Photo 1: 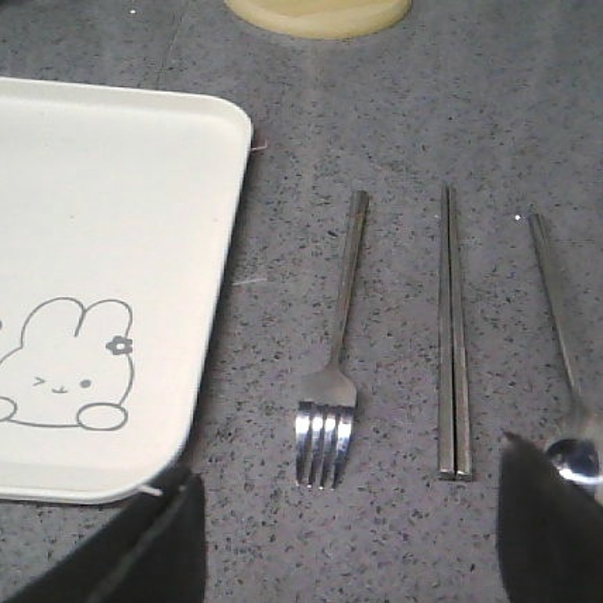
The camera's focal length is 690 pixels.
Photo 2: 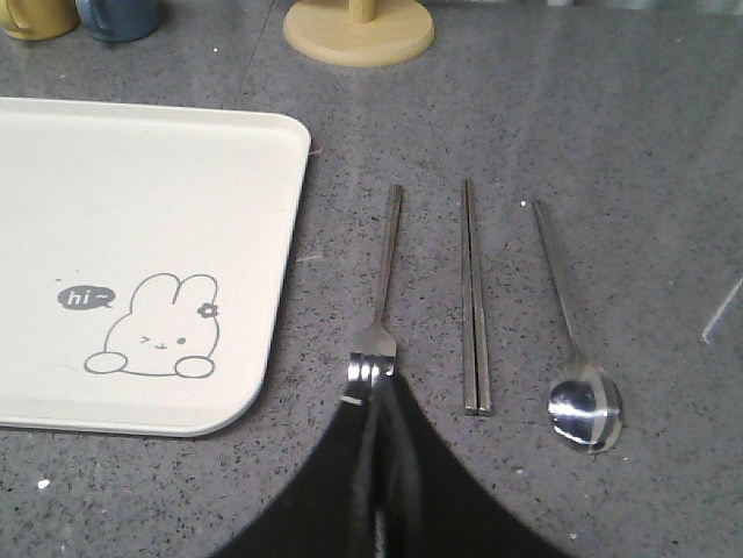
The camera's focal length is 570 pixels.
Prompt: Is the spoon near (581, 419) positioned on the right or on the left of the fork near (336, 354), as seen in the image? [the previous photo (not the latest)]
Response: Right

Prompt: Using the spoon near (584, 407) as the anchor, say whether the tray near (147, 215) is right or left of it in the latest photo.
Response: Left

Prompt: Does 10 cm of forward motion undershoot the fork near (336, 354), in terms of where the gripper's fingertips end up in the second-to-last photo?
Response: Yes

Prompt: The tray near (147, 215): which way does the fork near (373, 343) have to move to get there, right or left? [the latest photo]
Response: Left

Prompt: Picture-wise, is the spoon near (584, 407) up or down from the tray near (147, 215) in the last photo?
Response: Down

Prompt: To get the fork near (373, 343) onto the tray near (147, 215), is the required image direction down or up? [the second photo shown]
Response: Up

